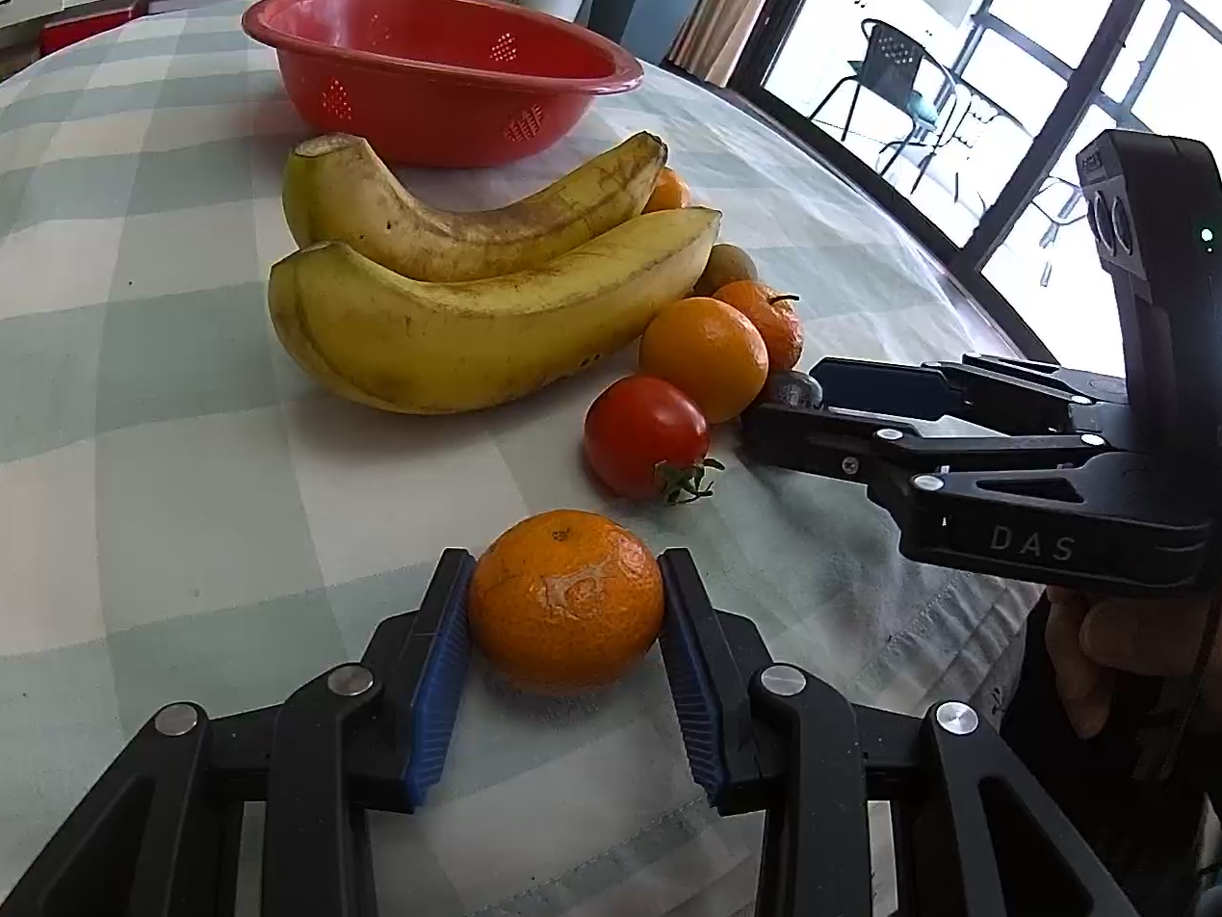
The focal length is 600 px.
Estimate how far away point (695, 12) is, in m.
2.177
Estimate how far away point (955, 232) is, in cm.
189.0
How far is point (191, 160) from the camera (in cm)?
20.5
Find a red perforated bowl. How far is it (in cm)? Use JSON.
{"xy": [446, 79], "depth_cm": 17.9}
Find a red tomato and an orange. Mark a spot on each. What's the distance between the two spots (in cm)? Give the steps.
Red tomato: at (643, 431), depth ≈ 14.6 cm
Orange: at (563, 600), depth ≈ 9.7 cm
Gap across the image ≈ 3.4 cm
Depth gap = 14.6 − 9.7 = 4.9 cm
Distance = √(gap across the image² + depth gap²) = √(3.4² + 4.9²) = 6.0 cm
